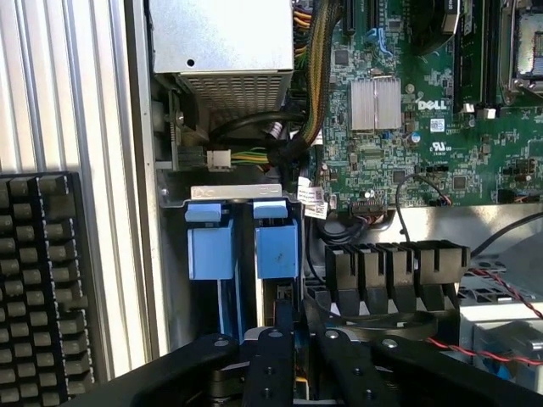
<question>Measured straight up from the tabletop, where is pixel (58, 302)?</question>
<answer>38 millimetres</answer>
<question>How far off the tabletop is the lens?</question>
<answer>320 millimetres</answer>
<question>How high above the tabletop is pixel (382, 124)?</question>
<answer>23 millimetres</answer>
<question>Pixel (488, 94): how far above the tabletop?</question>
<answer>20 millimetres</answer>
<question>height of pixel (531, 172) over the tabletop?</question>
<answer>19 millimetres</answer>
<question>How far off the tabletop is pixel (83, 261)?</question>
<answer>20 millimetres</answer>
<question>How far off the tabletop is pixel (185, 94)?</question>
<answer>132 millimetres</answer>
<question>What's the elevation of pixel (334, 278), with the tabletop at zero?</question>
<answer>88 millimetres</answer>
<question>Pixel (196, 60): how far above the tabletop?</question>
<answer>165 millimetres</answer>
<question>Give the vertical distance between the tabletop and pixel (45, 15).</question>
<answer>0 millimetres</answer>
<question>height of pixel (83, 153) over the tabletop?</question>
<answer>0 millimetres</answer>
